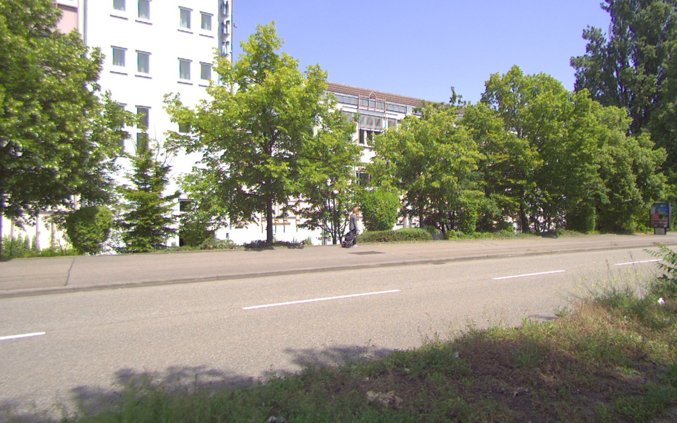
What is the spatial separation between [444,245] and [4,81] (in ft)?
52.2

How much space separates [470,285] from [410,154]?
46.5 feet

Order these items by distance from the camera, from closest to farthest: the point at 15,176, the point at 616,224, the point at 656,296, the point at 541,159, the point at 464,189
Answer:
the point at 656,296 → the point at 15,176 → the point at 464,189 → the point at 541,159 → the point at 616,224

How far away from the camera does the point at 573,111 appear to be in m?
24.0

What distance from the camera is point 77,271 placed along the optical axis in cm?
974

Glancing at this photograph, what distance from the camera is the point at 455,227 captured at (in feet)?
80.7

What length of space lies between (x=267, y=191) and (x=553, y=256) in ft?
34.6

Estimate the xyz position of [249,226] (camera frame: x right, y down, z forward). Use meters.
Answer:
(-5.64, 0.93, 25.87)

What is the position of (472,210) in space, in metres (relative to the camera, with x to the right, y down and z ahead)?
(7.52, -0.06, 23.12)

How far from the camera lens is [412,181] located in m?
21.0

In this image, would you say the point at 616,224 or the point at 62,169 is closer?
the point at 62,169

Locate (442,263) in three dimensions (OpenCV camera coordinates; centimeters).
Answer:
(322, 153, 1278)

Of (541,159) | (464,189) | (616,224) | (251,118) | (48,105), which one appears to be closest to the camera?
(48,105)

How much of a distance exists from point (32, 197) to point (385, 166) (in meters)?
14.9

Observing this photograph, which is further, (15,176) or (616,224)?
(616,224)

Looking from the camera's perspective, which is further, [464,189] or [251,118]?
[464,189]

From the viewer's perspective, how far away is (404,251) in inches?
591

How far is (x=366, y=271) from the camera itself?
10.8 m

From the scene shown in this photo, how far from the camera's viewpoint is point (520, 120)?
24.8 metres

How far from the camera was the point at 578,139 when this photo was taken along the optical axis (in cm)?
2371

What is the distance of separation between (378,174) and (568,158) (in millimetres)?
11797

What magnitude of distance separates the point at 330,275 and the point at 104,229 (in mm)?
8552

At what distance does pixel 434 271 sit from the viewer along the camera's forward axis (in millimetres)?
10837
